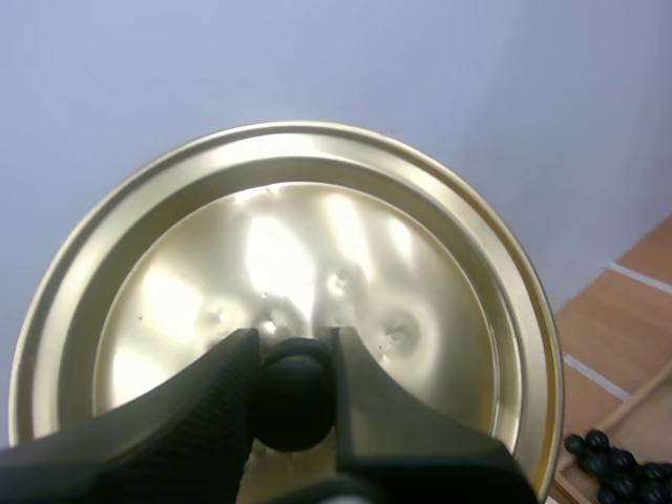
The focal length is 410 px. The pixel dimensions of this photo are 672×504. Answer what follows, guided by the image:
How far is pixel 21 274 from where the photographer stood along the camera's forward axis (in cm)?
28.9

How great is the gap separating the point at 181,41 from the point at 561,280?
0.536m

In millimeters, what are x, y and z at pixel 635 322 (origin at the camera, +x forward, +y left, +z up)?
(519, -375, -93)

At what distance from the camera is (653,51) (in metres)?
0.476

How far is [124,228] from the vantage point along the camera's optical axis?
0.151m

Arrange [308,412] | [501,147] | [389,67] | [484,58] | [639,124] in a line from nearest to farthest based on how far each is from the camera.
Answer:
[308,412]
[389,67]
[484,58]
[501,147]
[639,124]

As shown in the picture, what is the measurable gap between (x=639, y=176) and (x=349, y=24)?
0.470 meters

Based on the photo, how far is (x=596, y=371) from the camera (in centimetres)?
49.6

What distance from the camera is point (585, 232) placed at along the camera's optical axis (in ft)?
1.793

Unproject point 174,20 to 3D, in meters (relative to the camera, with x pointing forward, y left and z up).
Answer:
(0.272, 0.113, 0.155)

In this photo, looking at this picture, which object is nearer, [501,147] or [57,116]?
[57,116]

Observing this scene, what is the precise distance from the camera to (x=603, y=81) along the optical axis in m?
0.459

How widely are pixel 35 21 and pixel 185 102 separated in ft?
0.301

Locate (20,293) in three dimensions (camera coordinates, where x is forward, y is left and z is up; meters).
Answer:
(0.293, 0.234, -0.031)

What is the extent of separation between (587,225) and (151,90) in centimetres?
53.4

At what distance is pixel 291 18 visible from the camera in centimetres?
30.1

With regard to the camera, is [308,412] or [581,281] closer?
[308,412]

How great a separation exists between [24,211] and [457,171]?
14.44 inches

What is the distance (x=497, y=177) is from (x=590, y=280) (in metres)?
0.275

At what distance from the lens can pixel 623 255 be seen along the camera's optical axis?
60.2cm

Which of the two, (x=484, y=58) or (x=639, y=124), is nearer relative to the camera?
(x=484, y=58)

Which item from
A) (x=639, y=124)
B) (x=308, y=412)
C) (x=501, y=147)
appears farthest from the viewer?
(x=639, y=124)

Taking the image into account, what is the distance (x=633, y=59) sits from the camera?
467 millimetres
